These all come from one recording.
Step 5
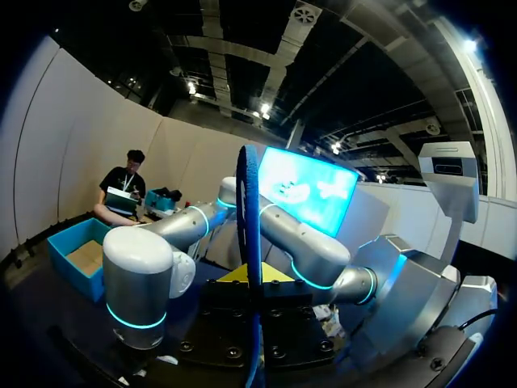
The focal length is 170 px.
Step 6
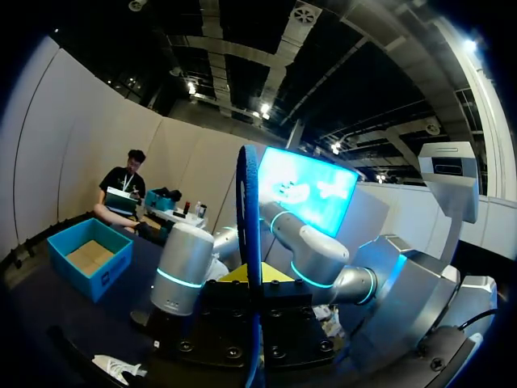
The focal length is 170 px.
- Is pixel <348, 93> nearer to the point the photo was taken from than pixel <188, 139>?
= No.
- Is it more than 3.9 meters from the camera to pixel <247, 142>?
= No.
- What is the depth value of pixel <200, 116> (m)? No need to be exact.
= 6.3
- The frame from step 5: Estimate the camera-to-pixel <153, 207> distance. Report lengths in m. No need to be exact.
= 1.7
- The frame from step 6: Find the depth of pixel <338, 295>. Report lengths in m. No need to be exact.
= 0.4
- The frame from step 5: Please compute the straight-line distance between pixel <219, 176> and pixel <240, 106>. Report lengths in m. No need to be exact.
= 5.5
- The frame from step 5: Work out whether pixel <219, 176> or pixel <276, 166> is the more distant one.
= pixel <219, 176>
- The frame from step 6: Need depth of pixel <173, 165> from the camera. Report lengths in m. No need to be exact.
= 2.3
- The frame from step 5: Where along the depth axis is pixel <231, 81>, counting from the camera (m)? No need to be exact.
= 4.9
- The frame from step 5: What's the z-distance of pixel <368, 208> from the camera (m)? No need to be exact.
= 2.1
